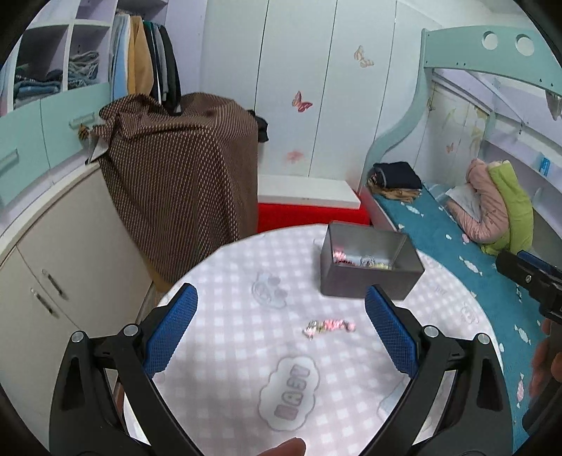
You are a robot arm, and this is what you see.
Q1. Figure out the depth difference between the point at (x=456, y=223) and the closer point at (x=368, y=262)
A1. approximately 28.2 inches

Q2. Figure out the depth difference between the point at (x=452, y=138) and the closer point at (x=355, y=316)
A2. approximately 36.1 inches

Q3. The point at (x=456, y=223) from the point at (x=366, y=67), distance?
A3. approximately 45.0 inches

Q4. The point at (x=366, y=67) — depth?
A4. approximately 38.6 inches

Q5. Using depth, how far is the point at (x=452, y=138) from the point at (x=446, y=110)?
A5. approximately 9.3 inches

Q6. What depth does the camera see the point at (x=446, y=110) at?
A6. approximately 42.0 inches

